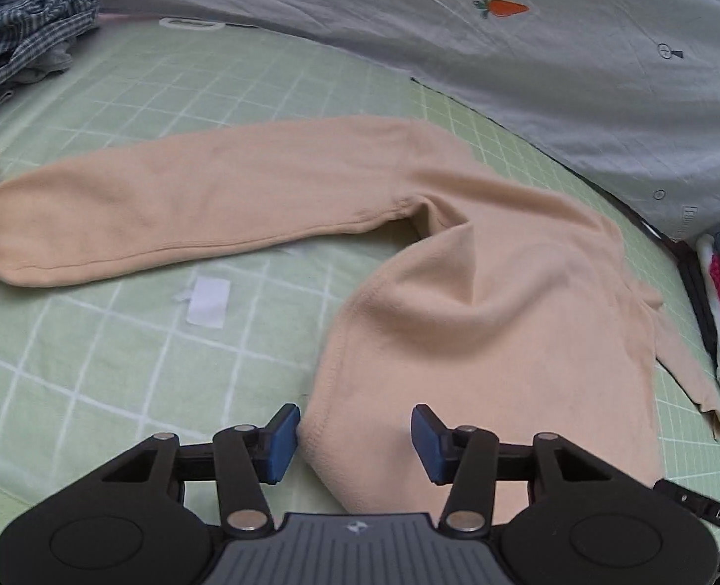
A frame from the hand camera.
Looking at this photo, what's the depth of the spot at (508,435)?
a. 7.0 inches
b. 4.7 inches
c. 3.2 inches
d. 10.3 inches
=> a. 7.0 inches
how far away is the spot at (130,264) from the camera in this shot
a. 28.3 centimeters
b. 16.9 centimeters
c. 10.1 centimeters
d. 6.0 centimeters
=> b. 16.9 centimeters
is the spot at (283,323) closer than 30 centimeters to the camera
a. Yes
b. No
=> a. Yes
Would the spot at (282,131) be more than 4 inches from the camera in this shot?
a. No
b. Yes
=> b. Yes
